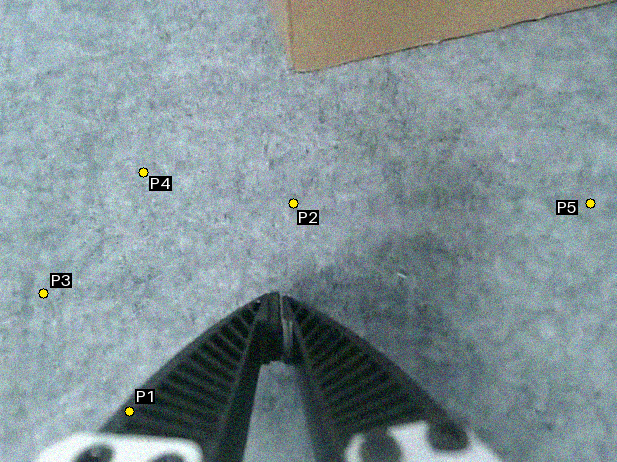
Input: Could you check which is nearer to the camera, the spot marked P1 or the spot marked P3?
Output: The spot marked P1.
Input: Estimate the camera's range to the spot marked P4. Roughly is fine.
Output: 174 millimetres.
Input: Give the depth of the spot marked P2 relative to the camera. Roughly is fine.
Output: 169 millimetres.
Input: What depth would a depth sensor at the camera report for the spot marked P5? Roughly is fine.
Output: 163 millimetres.
